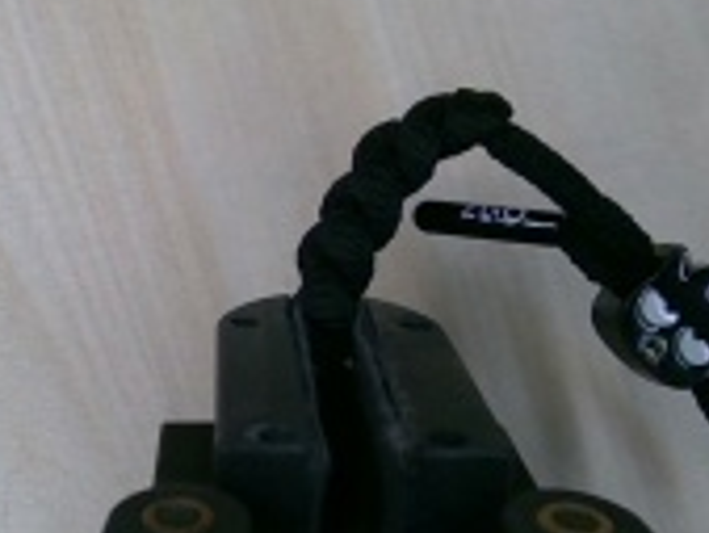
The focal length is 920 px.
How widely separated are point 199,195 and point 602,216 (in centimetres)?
6.8

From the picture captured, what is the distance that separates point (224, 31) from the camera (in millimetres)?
141

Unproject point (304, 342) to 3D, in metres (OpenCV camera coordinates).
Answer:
(-0.005, 0.007, 0.087)

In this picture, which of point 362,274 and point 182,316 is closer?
point 362,274

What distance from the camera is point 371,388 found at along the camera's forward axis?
82mm

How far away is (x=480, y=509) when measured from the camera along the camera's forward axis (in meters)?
0.07

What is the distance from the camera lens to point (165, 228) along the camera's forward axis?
13.8 cm

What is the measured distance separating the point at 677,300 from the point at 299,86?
0.07m

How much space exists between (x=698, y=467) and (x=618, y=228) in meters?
0.07

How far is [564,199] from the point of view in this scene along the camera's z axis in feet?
0.29

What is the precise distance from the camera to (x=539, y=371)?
0.465 feet

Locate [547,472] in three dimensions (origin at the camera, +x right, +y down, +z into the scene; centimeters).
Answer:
(2.8, 3.1, 14.1)

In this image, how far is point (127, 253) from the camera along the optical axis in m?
0.14

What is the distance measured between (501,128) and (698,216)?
6.9 cm

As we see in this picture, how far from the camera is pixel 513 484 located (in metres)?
0.07

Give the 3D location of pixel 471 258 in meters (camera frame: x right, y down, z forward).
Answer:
(0.017, -0.001, 0.142)

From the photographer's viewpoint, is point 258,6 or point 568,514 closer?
point 568,514

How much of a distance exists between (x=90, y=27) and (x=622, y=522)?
4.22 inches

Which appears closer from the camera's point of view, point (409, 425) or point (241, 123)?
point (409, 425)

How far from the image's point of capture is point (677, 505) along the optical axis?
0.467 feet
